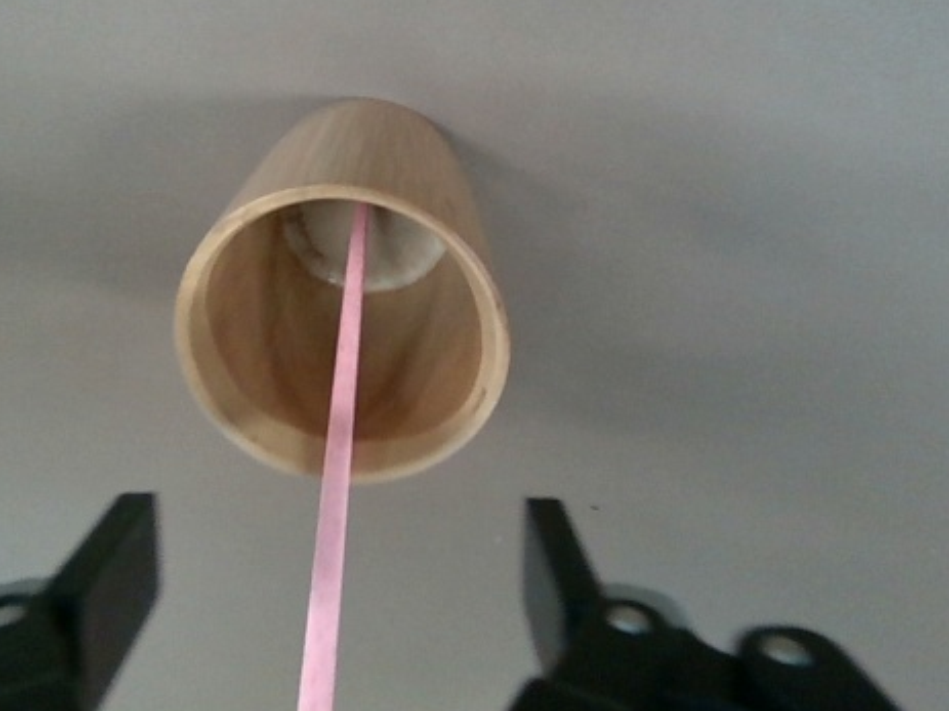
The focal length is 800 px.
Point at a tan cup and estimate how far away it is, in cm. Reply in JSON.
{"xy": [259, 294], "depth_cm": 24.3}
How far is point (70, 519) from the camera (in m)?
0.362
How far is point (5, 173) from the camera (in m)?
0.308
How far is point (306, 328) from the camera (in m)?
0.264
